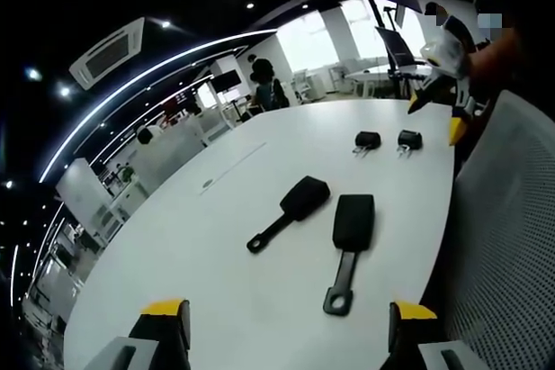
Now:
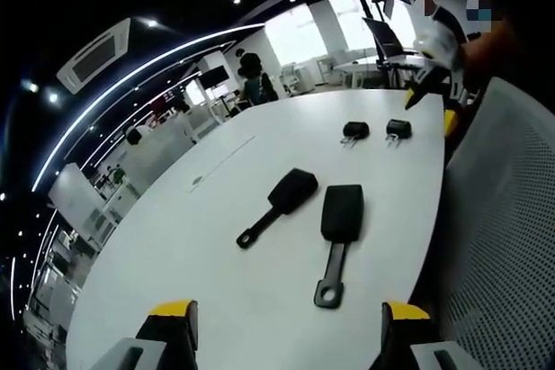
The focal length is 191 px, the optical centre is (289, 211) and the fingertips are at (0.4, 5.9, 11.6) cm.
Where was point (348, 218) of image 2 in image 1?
[359, 227]
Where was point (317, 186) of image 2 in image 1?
[329, 195]
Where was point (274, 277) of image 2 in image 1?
[284, 283]
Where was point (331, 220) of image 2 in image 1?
[342, 228]
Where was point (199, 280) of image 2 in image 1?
[205, 281]
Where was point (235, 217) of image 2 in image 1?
[245, 220]
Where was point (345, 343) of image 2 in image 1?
[353, 349]
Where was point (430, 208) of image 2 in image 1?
[439, 218]
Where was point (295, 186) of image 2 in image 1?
[307, 194]
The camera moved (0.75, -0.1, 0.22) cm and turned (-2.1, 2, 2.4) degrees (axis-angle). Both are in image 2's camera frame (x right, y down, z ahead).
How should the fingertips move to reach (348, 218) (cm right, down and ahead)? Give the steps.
Match in image 1: (359, 227)
Lens distortion: small
With the camera's turn undone = (359, 227) rotated by (2.1, -2, -2.4) degrees = (352, 217)
Shift in x = 352 − 348 = 4 px, too small to triangulate
Estimated depth ≈ 21.3 cm
Right of the camera ≈ 6.8 cm
Down from the camera ≈ 0.8 cm
From the fingertips = (right, down, depth) − fingertips = (6.8, 0.8, 21.3) − (0.4, 5.9, 11.6) = (6.4, -5.1, 9.7) cm
Between the fingers? no
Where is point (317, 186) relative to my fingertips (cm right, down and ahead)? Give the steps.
Match in image 1: (329, 195)
Lens distortion: small
With the camera's turn undone = (329, 195) rotated by (2.1, -2, -2.4) degrees = (321, 187)
Shift in x = 321 − 317 = 4 px, too small to triangulate
Estimated depth ≈ 30.3 cm
Right of the camera = (x − centre x) × depth / focal length = (317 − 289) × 30.3 / 191 = 4.4 cm
Down from the camera = (y − centre y) × depth / focal length = (186 − 211) × 30.3 / 191 = -4.0 cm
From the fingertips = (right, down, depth) − fingertips = (4.4, -4.0, 30.3) − (0.4, 5.9, 11.6) = (4.0, -9.9, 18.7) cm
Between the fingers? no
